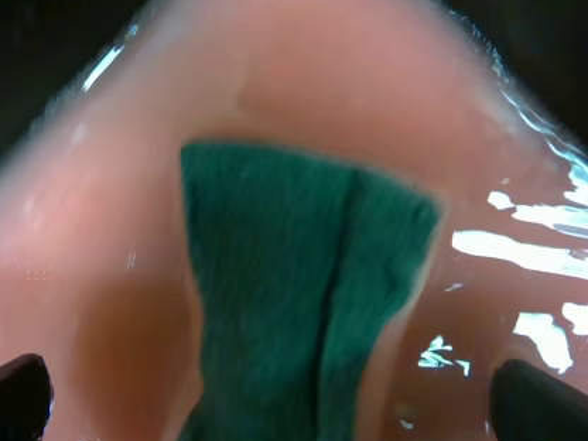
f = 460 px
**Question:** Estimate the distance between the camera and the spot at pixel x=47, y=119. Answer in cm.
**Answer:** 10.3 centimetres

**Question:** Estimate the distance between the camera and the spot at pixel x=574, y=159. Answer in cm.
**Answer:** 9.7 centimetres

**Question:** Estimate the distance between the camera and the spot at pixel x=47, y=224. Answer in cm.
**Answer:** 10.5 centimetres

**Question:** Estimate the distance between the camera and the spot at pixel x=130, y=218. Answer in cm.
**Answer:** 10.4 centimetres

**Question:** Estimate the distance between the camera and the spot at pixel x=77, y=89. Answer in cm.
**Answer:** 10.3 centimetres

**Question:** Estimate the distance between the camera and the spot at pixel x=159, y=150. Answer in cm.
**Answer:** 10.3 centimetres

**Question:** From this vantage point, how far off is the spot at pixel x=10, y=219? Answer in cm.
**Answer:** 10.5 centimetres

